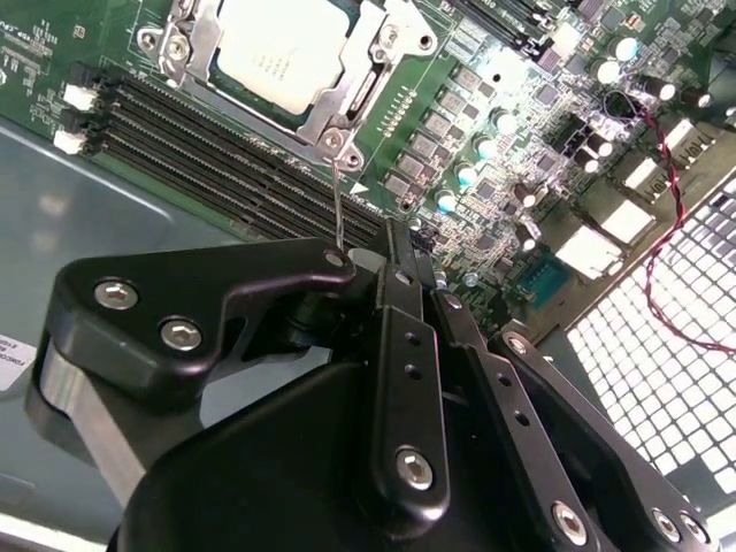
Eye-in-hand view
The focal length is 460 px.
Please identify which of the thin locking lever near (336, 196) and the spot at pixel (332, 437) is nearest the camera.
The spot at pixel (332, 437) is nearer.
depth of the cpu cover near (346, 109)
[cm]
Roughly 18.6 cm from the viewpoint.
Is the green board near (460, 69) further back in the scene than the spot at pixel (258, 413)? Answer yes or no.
yes
